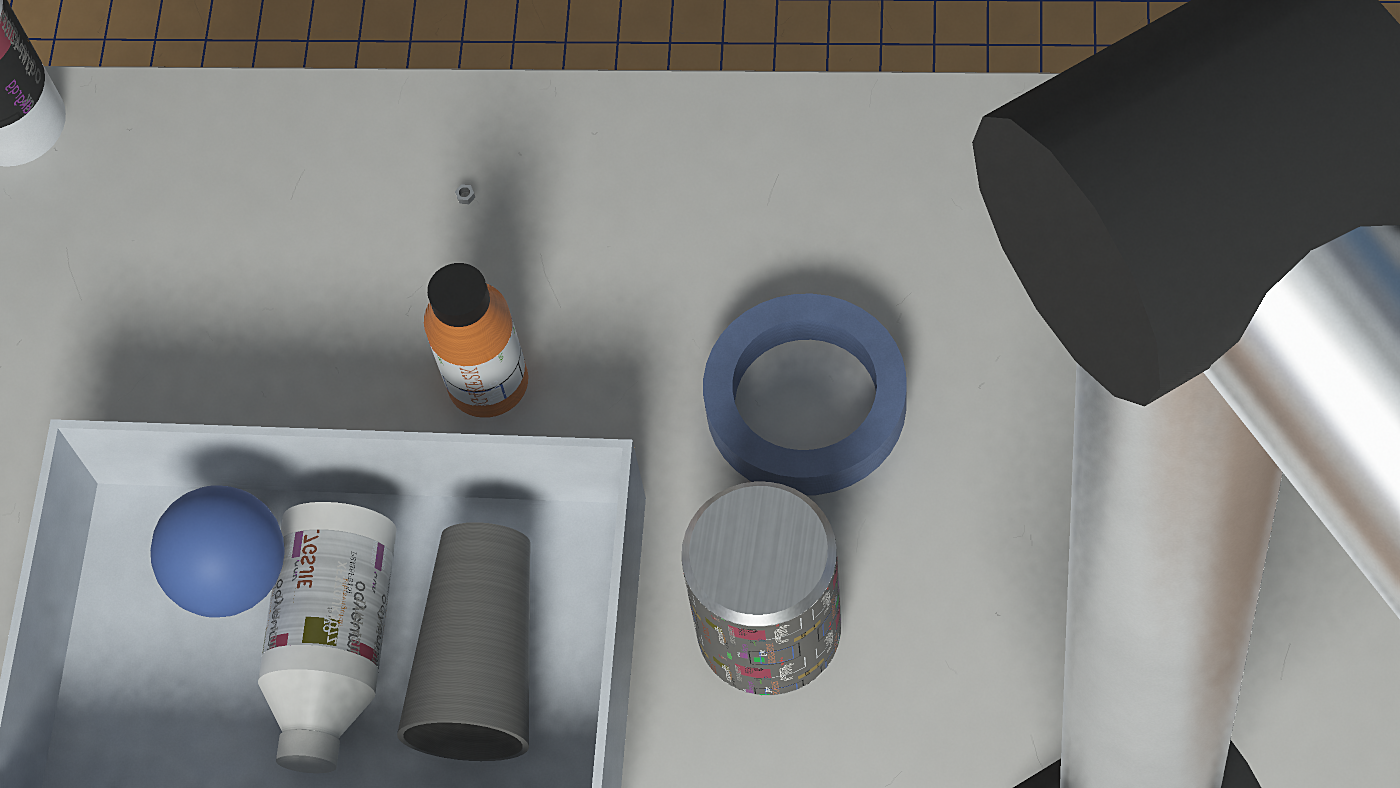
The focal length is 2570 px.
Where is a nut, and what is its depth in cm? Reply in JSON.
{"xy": [468, 197], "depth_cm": 143.5}
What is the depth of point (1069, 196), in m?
0.621
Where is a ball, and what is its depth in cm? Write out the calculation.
Location: (217, 551)
Endpoints: (170, 598), (264, 504)
Span in pixels = sqrt((264 - 170)^2 + (598 - 504)^2) = 133 px
Physical span: about 6.5 cm
Depth = focal length * physical span / span in pixels = 2570 * 6.5 / 133 = 125.6 cm
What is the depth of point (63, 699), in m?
1.326
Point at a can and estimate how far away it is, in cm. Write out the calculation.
Location: (763, 587)
Endpoints: (689, 600), (837, 576)
Span in pixels = sqrt((837 - 689)^2 + (600 - 576)^2) = 150 px
Physical span: about 7.1 cm
Depth = focal length * physical span / span in pixels = 2570 * 7.1 / 150 = 121.6 cm
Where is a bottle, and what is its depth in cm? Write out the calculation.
Location: (474, 342)
Endpoints: (433, 353), (514, 326)
Span in pixels = sqrt((514 - 433)^2 + (353 - 326)^2) = 85 px
Physical span: about 4.3 cm
Depth = focal length * physical span / span in pixels = 2570 * 4.3 / 85 = 130.0 cm
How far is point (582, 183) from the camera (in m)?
1.439
